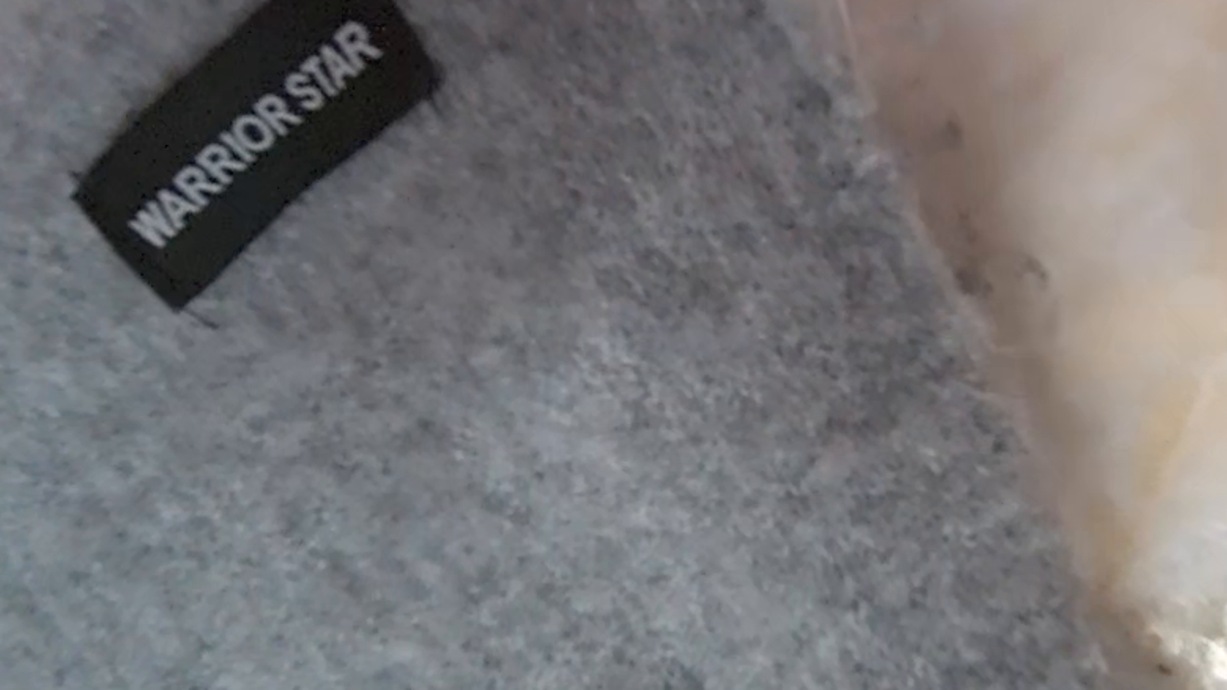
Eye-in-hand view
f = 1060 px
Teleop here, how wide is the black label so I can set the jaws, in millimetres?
About 22 mm.
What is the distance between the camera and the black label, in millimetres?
About 144 mm.
